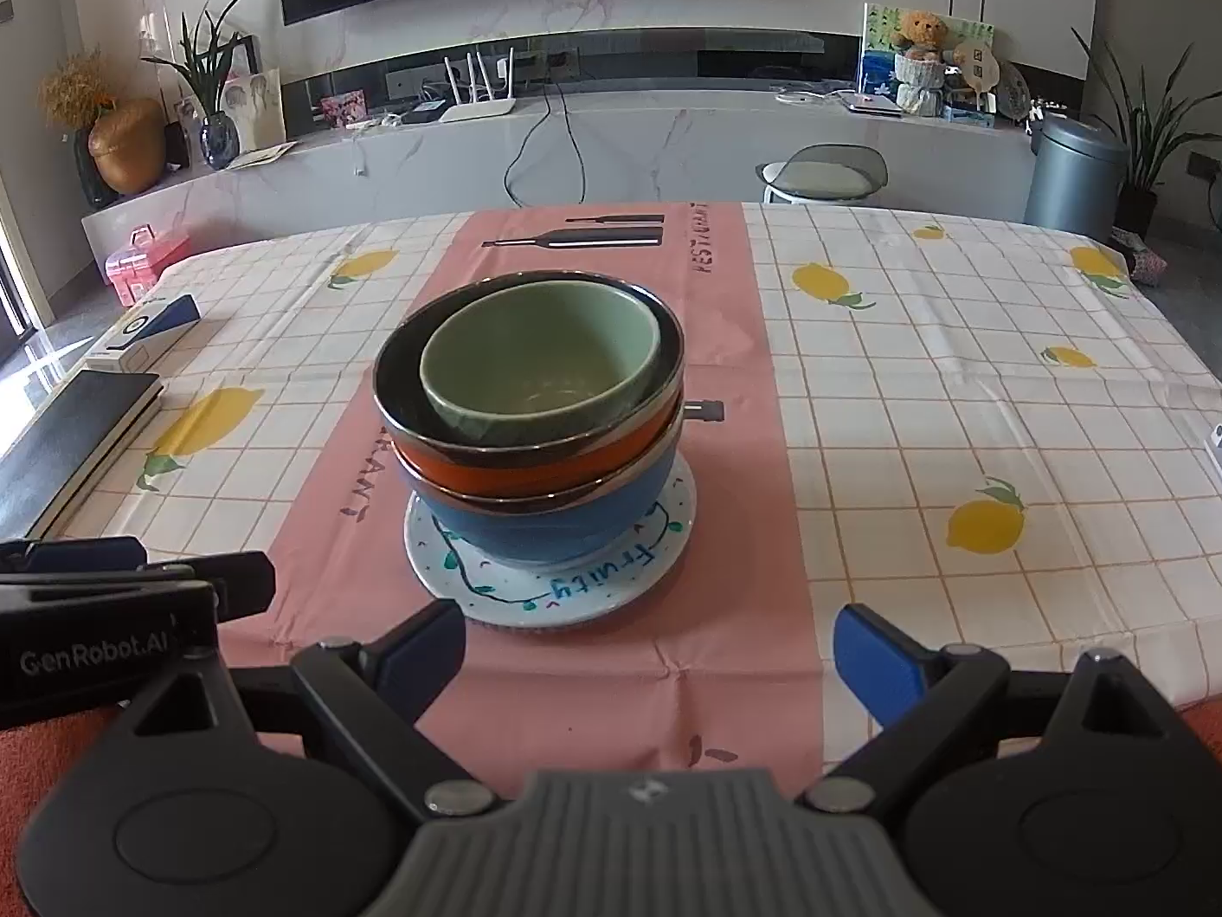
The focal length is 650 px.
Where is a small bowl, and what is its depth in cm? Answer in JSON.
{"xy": [496, 471], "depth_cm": 21.7}
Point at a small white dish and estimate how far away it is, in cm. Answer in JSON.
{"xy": [496, 592], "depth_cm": 28.0}
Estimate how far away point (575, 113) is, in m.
1.415
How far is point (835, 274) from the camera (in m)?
0.519
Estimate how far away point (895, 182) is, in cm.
146.4
